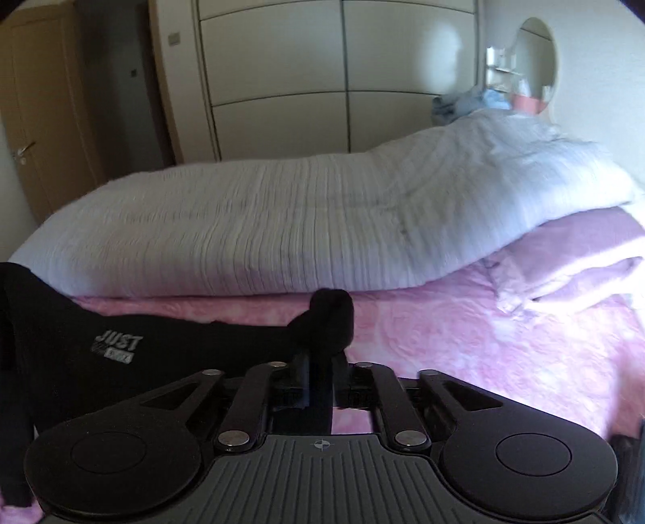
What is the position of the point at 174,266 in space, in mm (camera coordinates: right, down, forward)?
(-318, -22, 610)

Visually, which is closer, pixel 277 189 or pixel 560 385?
pixel 560 385

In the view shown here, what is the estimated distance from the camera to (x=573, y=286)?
17.39 inches

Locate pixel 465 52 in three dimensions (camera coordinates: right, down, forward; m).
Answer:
(0.745, -1.144, 1.084)

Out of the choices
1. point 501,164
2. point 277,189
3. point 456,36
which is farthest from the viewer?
point 456,36

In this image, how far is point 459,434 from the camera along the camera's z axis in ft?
0.176

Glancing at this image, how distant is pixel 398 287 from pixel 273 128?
1342 mm

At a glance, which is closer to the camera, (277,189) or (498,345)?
(498,345)

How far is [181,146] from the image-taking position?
5.278 feet

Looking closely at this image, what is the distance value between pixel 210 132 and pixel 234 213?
117.4 cm

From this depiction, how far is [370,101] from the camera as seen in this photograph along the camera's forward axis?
1384mm

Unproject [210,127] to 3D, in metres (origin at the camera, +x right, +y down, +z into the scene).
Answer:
(-0.635, -0.868, 1.526)

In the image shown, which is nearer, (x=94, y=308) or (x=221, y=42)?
(x=94, y=308)

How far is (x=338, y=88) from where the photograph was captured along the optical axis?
1.354 m

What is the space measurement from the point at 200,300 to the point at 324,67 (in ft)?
4.355

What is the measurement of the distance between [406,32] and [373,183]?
3.463 ft

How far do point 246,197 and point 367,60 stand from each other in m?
1.095

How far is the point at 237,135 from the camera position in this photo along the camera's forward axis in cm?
156.6

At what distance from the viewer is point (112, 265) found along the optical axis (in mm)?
631

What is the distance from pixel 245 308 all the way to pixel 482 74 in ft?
5.156

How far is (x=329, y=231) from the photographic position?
0.618 metres

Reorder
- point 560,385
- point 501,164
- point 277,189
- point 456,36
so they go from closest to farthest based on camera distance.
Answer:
point 560,385, point 501,164, point 277,189, point 456,36

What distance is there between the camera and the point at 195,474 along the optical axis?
1.67 inches
